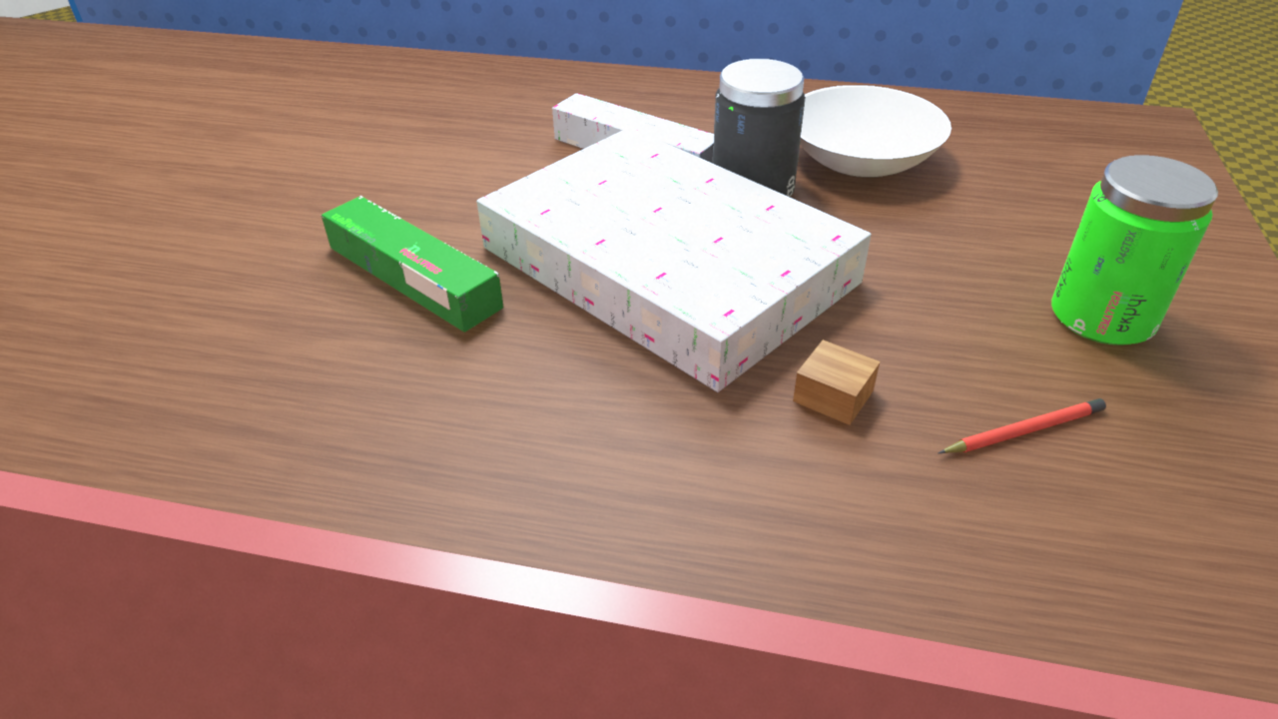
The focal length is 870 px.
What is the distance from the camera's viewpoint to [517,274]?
0.780 m

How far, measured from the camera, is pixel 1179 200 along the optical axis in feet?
2.016

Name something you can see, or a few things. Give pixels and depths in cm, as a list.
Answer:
- jar (1133, 248): 63.6 cm
- box (675, 252): 71.2 cm

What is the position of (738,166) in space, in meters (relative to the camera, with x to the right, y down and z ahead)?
(0.094, -0.183, 0.827)

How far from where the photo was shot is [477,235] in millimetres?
828

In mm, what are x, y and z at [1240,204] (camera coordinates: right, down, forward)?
(586, -151, 852)

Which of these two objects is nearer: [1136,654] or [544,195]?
[1136,654]

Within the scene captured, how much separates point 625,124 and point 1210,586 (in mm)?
652

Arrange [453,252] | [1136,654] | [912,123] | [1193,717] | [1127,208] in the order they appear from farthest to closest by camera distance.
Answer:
[912,123] → [453,252] → [1127,208] → [1136,654] → [1193,717]

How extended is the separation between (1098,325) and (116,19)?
156.8 cm

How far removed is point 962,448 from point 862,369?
0.088 meters

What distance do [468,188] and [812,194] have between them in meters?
0.348

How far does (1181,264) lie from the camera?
0.642 metres

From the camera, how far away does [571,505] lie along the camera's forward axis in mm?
580

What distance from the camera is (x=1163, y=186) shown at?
2.064 ft

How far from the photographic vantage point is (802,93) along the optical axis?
2.672ft

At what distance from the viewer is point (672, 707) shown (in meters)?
0.425

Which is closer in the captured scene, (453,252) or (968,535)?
(968,535)
